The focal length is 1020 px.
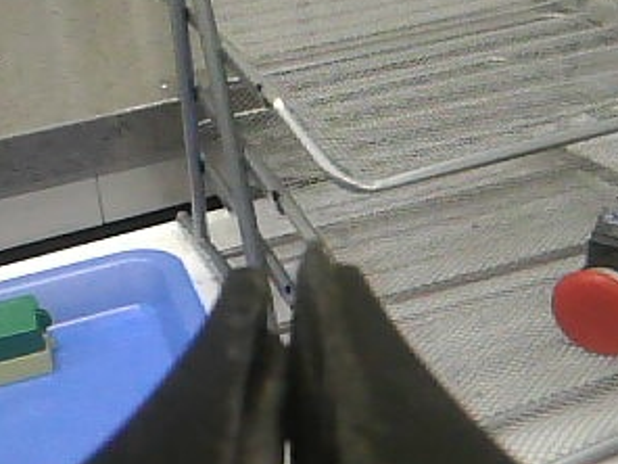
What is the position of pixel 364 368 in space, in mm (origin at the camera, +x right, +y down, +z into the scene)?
(5, 12, 94)

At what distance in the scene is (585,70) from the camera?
0.538m

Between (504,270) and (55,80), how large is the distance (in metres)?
0.375

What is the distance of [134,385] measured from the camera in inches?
23.32

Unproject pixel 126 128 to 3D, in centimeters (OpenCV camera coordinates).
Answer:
(-13.0, -7.3, 72.3)

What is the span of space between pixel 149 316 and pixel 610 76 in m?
0.314

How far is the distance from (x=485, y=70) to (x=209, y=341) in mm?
476

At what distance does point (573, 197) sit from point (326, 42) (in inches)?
8.23

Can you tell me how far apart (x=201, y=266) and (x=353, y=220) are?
108 mm

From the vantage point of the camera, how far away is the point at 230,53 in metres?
0.512

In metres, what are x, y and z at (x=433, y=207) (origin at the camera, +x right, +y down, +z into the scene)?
(0.085, -0.017, 0.707)

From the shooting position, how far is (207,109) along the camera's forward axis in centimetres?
63.1

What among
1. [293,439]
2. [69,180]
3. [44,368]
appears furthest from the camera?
[69,180]

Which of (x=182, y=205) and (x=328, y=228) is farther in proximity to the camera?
(x=182, y=205)

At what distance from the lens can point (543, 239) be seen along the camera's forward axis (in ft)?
2.161

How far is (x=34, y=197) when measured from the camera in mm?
727

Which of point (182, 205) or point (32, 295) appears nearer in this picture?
point (32, 295)

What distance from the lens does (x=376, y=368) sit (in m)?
0.095

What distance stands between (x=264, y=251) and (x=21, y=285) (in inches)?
6.92

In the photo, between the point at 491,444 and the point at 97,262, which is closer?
the point at 491,444

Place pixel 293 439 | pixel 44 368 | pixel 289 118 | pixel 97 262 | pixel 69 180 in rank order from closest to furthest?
pixel 293 439 → pixel 289 118 → pixel 44 368 → pixel 97 262 → pixel 69 180

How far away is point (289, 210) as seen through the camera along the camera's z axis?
490mm

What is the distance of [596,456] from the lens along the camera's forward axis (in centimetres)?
51.1
